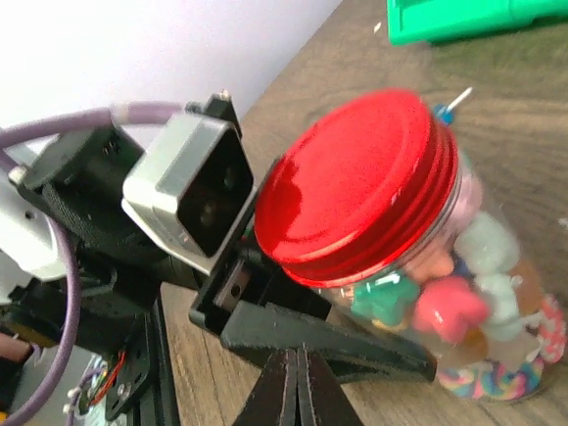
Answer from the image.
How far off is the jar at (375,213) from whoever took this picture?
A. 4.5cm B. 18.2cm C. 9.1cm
C
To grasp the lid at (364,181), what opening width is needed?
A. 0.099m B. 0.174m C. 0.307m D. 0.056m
D
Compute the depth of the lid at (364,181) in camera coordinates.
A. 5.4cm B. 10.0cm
B
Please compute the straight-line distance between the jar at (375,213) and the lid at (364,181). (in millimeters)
13mm
